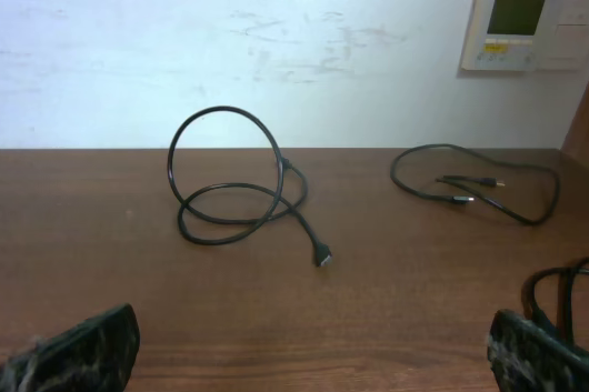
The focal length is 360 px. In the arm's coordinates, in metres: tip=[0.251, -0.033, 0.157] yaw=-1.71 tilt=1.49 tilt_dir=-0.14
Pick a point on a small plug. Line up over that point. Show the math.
Small plug: at (322, 253)
Spot straight below the gripper: below the image
Offset right in the image ≈ 0.011 m
Offset up in the image ≈ 0.234 m
Image right, in the arm's axes = (cos(yaw), sin(yaw)) = (cos(-1.71), sin(-1.71)) = (-0.139, -0.990)
Image up, in the arm's axes = (-sin(yaw), cos(yaw)) = (0.990, -0.139)
Move = offset right × image right + offset up × image up = 0.011 × (-0.139, -0.990) + 0.234 × (0.990, -0.139) = (0.230, -0.043) m
Goal = tip + move = (0.251, -0.033) + (0.230, -0.043) = (0.481, -0.076) m
Length of the move = √(0.230² + (-0.043)²) = 0.234 m
Lined up before moving (within 0.02 m)? 0.234 ≥ 0.02, so no
